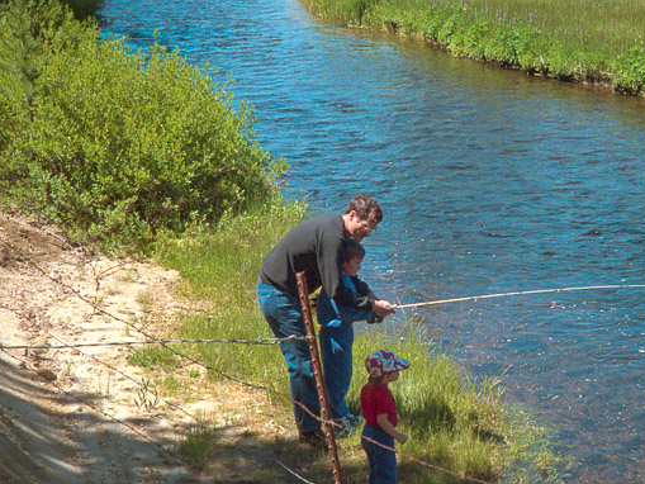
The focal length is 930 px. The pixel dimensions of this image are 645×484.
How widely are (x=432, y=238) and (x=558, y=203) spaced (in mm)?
2519

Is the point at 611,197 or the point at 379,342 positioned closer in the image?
the point at 379,342

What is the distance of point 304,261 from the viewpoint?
6428mm

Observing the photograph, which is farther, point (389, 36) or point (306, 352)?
point (389, 36)

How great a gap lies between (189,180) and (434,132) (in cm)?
814

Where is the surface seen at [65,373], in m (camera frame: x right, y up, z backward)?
(-2.12, -1.09, -7.86)

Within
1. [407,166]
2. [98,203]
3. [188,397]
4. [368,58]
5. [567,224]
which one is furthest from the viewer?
[368,58]

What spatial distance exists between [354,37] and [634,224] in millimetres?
17158

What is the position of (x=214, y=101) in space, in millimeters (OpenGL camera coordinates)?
(-1322, 1733, -11879)

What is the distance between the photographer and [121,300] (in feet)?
30.6

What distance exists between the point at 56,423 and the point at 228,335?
1900mm

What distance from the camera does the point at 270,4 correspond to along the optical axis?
115 feet

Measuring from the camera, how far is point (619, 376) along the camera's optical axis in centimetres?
873

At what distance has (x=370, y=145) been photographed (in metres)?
17.3

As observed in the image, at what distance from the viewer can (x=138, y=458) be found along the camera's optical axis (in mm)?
6612

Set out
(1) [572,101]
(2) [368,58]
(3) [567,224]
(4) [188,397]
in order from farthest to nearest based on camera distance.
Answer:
1. (2) [368,58]
2. (1) [572,101]
3. (3) [567,224]
4. (4) [188,397]

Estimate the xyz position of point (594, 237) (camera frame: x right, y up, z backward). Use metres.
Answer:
(3.77, 0.07, -12.58)

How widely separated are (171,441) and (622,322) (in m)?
5.50

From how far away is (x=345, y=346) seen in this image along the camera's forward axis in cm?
657

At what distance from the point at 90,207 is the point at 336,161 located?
6.28 m

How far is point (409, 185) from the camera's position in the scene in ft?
49.9

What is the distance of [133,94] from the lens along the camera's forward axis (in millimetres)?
11305
